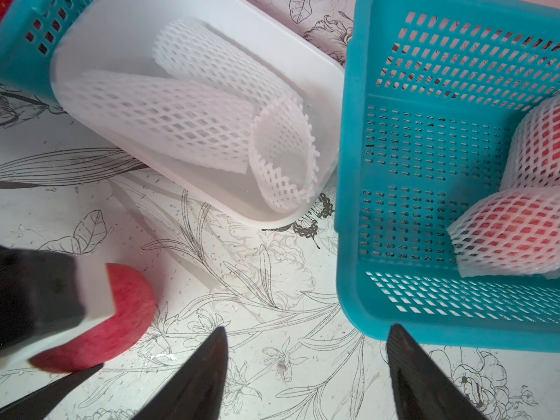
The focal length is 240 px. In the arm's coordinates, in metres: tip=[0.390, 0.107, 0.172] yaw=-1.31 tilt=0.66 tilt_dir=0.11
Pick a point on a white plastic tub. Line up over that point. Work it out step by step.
White plastic tub: pixel (109, 40)
Going straight down, the gripper lands at: (291, 286)
Gap right in the picture ≈ -0.173 m
Gap up in the picture ≈ 0.212 m
Picture right, in the arm's axes = (cos(yaw), sin(yaw)) = (cos(-1.31), sin(-1.31)) = (0.258, -0.966)
Picture up, in the arm's axes = (-sin(yaw), cos(yaw)) = (0.966, 0.258)
Move = gap right * picture right + gap up * picture up = -0.173 * (0.258, -0.966) + 0.212 * (0.966, 0.258) = (0.160, 0.222) m
Goal = tip + move = (0.390, 0.107) + (0.160, 0.222) = (0.550, 0.329) m
Distance to move = sqrt(0.160^2 + 0.222^2) = 0.274 m
Lined up before the move (within 0.02 m)? 0.274 >= 0.02, so no
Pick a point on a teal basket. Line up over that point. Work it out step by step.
Teal basket: pixel (452, 66)
Going straight down, the gripper lands at: (291, 286)
Gap right in the picture ≈ 0.163 m
Gap up in the picture ≈ 0.214 m
Picture right, in the arm's axes = (cos(yaw), sin(yaw)) = (cos(-1.31), sin(-1.31)) = (0.258, -0.966)
Picture up, in the arm's axes = (-sin(yaw), cos(yaw)) = (0.966, 0.258)
Move = gap right * picture right + gap up * picture up = 0.163 * (0.258, -0.966) + 0.214 * (0.966, 0.258) = (0.249, -0.102) m
Goal = tip + move = (0.390, 0.107) + (0.249, -0.102) = (0.639, 0.005) m
Distance to move = sqrt(0.249^2 + (-0.102)^2) = 0.269 m
Lined up before the move (within 0.02 m)? 0.269 >= 0.02, so no
